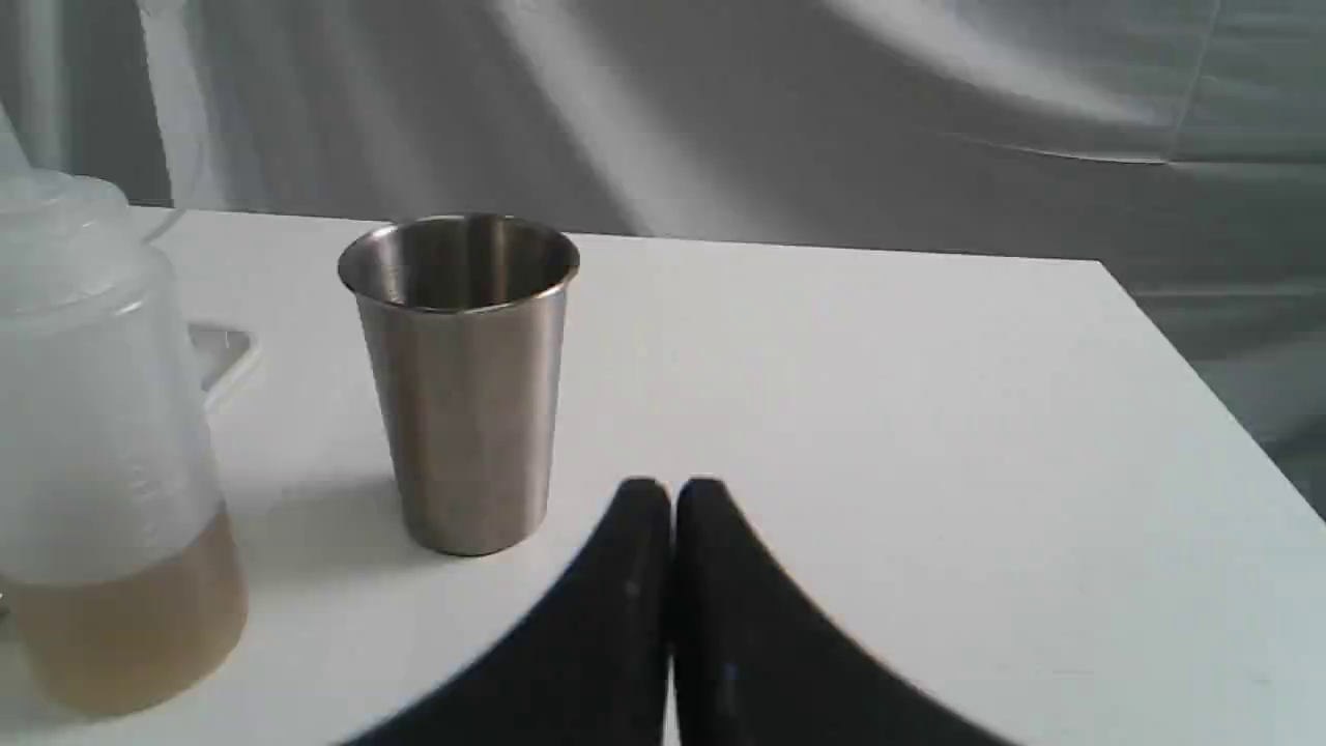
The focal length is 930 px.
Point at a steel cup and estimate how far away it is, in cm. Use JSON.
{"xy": [462, 384], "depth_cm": 33.6}
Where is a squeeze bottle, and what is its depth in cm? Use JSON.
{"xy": [99, 455], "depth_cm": 27.2}
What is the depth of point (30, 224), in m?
0.250
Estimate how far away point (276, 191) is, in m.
1.002
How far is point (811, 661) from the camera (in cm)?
7.4
